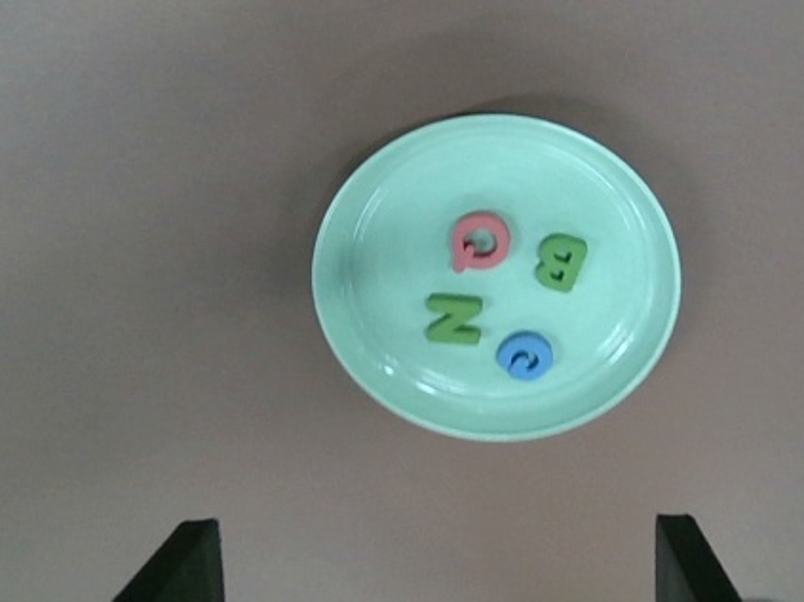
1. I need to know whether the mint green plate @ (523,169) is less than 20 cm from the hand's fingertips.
no
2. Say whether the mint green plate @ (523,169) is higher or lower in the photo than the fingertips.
higher
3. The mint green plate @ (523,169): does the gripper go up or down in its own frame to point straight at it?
up
